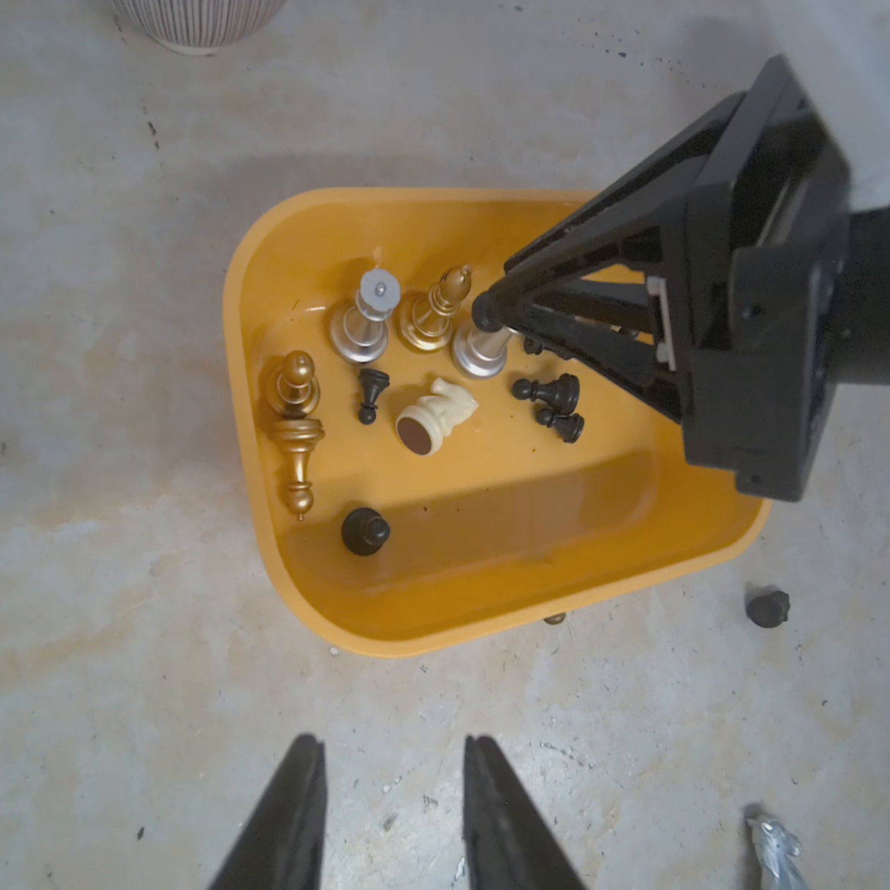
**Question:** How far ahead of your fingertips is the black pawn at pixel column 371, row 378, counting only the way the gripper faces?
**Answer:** 165 mm

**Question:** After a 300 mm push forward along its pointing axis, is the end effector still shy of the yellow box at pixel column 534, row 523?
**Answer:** no

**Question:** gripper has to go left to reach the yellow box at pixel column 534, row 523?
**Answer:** no

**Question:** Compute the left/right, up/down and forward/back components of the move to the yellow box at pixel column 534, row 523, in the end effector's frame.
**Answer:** 83 mm right / 57 mm down / 159 mm forward

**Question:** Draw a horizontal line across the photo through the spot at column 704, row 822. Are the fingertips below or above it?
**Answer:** above

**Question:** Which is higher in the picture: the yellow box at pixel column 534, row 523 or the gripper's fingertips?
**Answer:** the yellow box at pixel column 534, row 523

